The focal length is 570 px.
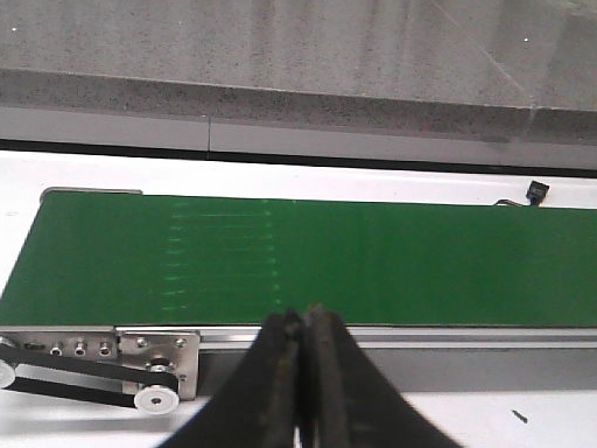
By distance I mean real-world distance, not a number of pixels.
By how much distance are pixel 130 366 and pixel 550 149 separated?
57.0cm

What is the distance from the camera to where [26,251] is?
41.4cm

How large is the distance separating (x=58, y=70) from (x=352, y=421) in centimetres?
60.7

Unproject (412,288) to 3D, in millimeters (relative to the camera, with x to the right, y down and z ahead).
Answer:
(85, 48, 427)

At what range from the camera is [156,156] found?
671mm

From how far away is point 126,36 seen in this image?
69.1 centimetres

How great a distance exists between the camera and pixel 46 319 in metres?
0.36

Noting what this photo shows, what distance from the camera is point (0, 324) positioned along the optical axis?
356 millimetres

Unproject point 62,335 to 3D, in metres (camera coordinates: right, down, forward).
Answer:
(-0.145, 0.068, 0.357)

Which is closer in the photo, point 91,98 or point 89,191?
point 89,191

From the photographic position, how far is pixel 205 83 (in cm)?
61.7

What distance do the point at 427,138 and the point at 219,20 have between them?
0.33m

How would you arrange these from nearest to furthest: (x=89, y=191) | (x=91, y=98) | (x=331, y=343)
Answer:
(x=331, y=343) < (x=89, y=191) < (x=91, y=98)

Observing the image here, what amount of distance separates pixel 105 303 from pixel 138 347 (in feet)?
0.12

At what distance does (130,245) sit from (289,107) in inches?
11.03

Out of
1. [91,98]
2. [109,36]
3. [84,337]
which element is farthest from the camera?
[109,36]

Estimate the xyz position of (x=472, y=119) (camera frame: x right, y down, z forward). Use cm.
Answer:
(20.4, -12.2, 67.4)

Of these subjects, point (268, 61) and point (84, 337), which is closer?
point (84, 337)

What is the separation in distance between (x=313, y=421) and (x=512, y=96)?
0.68 m

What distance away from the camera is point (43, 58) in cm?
61.0

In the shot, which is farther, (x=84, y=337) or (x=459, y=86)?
(x=459, y=86)

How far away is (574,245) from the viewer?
50.0 centimetres

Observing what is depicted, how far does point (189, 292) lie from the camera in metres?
0.40
